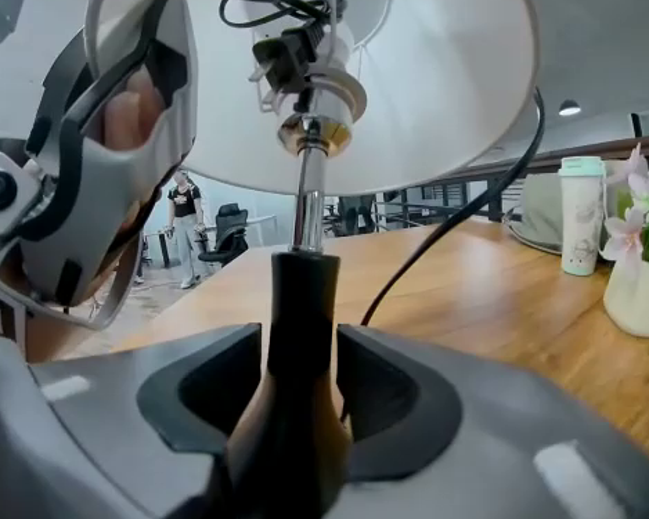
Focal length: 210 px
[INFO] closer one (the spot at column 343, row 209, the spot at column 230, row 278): spot at column 230, row 278
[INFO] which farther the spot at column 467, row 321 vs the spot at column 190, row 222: spot at column 190, row 222
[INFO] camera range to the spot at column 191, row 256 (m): 2.572
